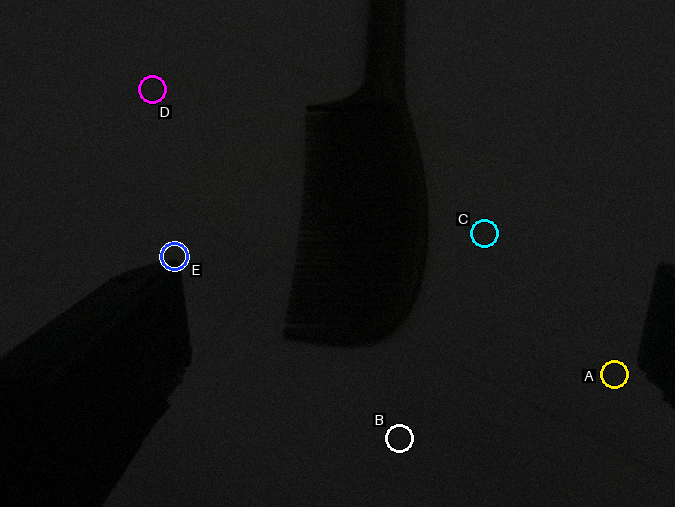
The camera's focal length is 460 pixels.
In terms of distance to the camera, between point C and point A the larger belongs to point C.
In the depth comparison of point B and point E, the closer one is point B.
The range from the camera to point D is 232 millimeters.
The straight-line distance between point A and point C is 70 millimeters.
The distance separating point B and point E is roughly 114 millimeters.
